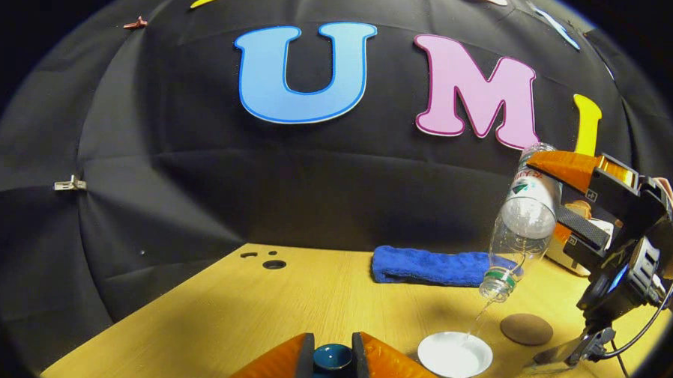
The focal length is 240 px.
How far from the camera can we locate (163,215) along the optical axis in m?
0.523

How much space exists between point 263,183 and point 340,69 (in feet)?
1.110

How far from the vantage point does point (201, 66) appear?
0.440 metres

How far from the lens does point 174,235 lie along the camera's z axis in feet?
1.791

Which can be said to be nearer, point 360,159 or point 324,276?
point 324,276

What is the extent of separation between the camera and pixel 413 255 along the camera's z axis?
0.491m

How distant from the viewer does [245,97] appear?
448 mm

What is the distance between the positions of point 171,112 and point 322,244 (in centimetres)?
55.8

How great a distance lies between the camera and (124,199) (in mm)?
450

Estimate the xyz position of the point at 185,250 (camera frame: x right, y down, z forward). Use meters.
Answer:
(-0.439, 0.186, 0.565)

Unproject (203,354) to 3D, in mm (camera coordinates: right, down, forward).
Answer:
(-148, 200, 168)

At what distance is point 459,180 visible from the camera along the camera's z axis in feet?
1.575

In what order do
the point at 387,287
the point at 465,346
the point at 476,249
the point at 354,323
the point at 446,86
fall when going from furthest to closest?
the point at 476,249 → the point at 446,86 → the point at 387,287 → the point at 354,323 → the point at 465,346

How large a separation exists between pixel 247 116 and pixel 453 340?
1.838 ft

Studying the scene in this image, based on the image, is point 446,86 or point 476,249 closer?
point 446,86

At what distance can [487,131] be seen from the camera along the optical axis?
0.440m

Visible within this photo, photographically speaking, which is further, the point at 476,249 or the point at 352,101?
the point at 476,249

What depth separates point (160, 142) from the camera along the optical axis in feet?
1.598

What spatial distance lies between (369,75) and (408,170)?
0.810ft

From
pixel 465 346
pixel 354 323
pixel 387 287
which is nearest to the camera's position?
pixel 465 346

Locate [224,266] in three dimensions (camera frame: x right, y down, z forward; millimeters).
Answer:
(-249, 189, 456)

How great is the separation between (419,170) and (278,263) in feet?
1.279

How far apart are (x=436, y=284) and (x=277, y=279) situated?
1.024 ft
